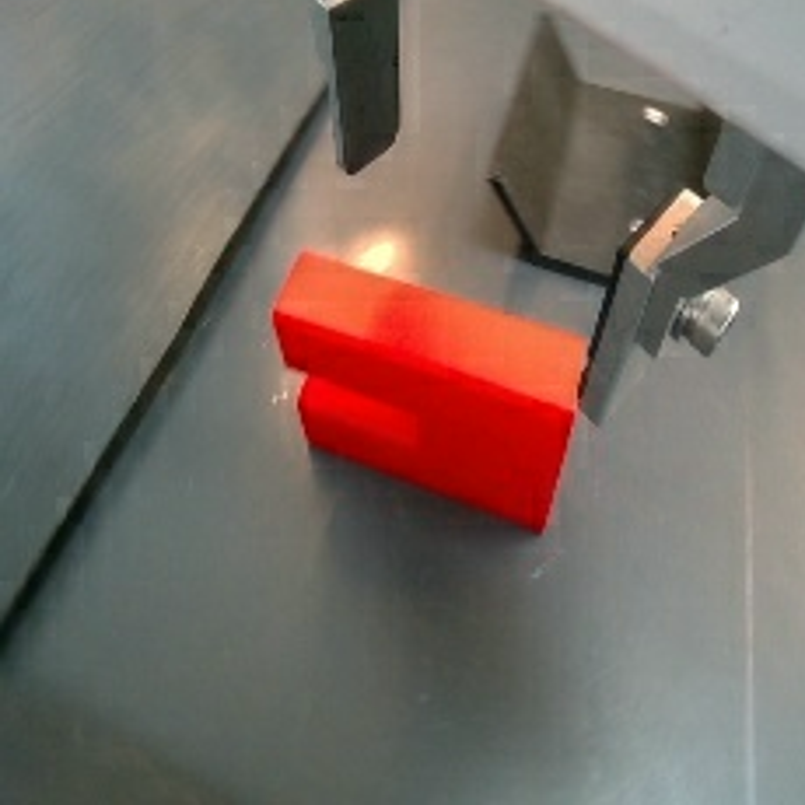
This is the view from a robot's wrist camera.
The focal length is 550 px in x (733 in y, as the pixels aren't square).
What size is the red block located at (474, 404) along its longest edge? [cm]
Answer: About 10 centimetres.
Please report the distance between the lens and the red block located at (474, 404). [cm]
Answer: About 17 centimetres.
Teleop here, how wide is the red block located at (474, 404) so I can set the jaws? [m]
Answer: About 0.06 metres.
